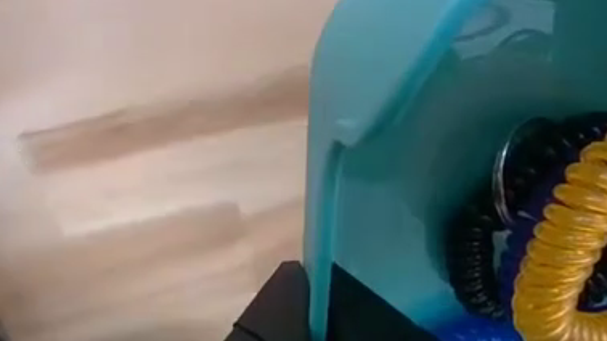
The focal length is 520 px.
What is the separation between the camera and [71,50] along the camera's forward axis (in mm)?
162

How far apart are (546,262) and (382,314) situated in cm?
5.5

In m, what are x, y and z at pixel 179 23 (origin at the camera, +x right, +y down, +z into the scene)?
(-0.039, -0.046, 0.162)

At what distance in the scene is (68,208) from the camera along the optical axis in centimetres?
18.5

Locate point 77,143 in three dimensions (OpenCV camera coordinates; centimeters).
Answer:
(-7.8, -0.9, 17.5)

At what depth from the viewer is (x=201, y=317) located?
0.212 metres

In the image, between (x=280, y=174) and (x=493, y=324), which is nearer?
(x=493, y=324)

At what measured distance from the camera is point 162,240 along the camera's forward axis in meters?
0.195

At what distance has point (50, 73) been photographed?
0.538 ft

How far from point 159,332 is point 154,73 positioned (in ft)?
0.363

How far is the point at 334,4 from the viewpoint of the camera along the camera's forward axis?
0.539 feet

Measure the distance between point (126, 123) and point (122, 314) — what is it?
84mm

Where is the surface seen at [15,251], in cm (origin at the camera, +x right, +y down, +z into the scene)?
(-11.1, 3.1, 19.0)

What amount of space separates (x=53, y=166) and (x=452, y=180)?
0.133 m

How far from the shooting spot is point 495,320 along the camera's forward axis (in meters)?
0.147

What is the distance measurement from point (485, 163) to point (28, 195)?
15.4cm

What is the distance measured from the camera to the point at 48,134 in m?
0.172

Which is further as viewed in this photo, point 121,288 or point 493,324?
point 121,288

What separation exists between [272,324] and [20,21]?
136mm

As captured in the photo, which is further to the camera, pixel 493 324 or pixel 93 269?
pixel 93 269

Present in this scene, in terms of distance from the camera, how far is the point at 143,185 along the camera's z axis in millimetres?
184
